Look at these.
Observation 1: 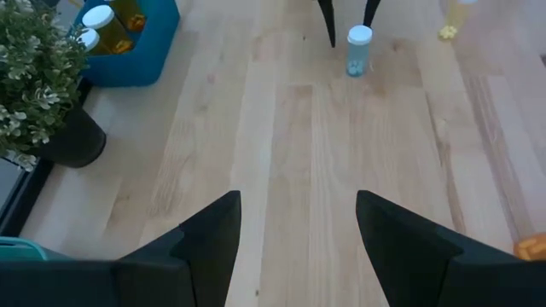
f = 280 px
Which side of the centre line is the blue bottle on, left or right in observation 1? Right
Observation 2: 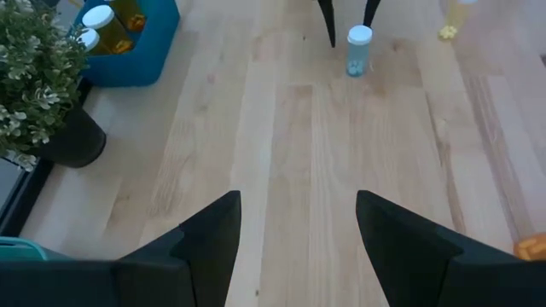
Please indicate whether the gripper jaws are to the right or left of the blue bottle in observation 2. Left
